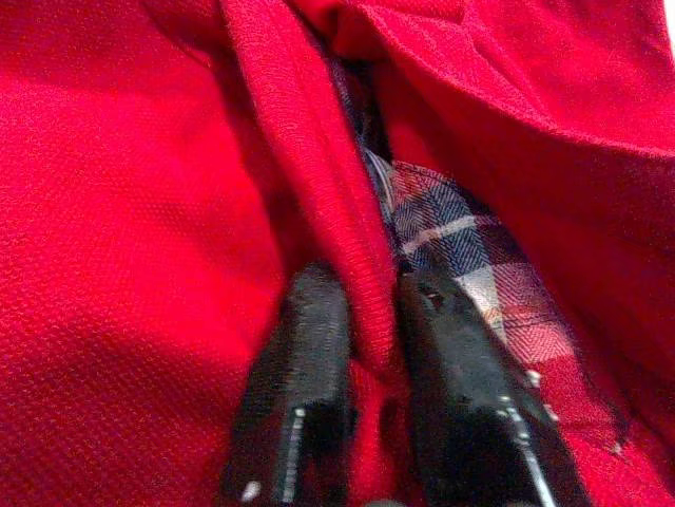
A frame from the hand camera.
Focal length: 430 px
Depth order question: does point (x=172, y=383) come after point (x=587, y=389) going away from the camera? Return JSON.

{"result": false}

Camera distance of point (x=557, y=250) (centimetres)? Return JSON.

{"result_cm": 9.1}

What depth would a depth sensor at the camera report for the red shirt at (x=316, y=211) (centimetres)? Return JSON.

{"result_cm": 8.7}

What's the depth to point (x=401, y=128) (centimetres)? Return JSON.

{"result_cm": 11.1}

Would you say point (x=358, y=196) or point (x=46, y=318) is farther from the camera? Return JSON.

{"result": "point (x=358, y=196)"}

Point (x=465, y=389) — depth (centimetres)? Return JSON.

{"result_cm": 6.0}

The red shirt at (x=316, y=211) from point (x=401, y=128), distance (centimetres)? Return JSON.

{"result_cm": 3.9}

